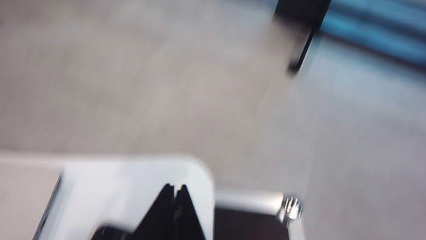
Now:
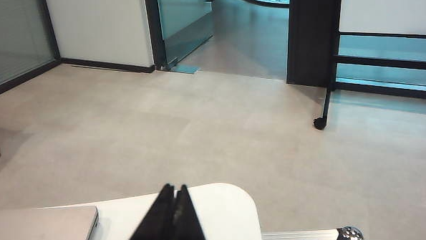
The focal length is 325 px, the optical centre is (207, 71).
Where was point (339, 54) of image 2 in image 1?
[332, 2]
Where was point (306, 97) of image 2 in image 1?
[287, 37]
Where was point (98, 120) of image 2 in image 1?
[75, 19]
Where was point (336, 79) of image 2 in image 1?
[321, 27]
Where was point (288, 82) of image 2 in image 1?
[274, 17]
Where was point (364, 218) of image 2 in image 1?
[307, 162]
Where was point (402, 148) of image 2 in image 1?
[360, 106]
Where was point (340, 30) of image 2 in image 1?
out of view
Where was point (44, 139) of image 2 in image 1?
[17, 29]
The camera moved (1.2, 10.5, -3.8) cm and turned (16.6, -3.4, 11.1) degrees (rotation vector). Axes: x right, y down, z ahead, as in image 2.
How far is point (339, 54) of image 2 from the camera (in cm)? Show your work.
In image 1: (332, 2)
Lens distortion: small
Without the rotation = (332, 2) rotated by (-16.6, 3.4, -11.1) degrees = (344, 72)
Parallax in y = 72 - 54 = 18 px
Pixels from centre = 72 - 71 = 1 px
Depth = (focal length * move down - pixels from centre * move ahead) / parallax = (325 * 10.5 - 1 * (-3.8)) / 18 = (3412.5 - (-3.8)) / 18 = 3416.3 / 18 = 189.8 cm
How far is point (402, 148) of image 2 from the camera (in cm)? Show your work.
In image 1: (360, 106)
Lens distortion: small
Without the rotation = (360, 106) rotated by (-16.6, 3.4, -11.1) degrees = (409, 173)
Parallax in y = 173 - 148 = 25 px
Pixels from centre = 173 - 71 = 102 px
Depth = (focal length * move down - pixels from centre * move ahead) / parallax = (325 * 10.5 - 102 * (-3.8)) / 25 = (3412.5 - (-387.6)) / 25 = 3800.1 / 25 = 152.0 cm
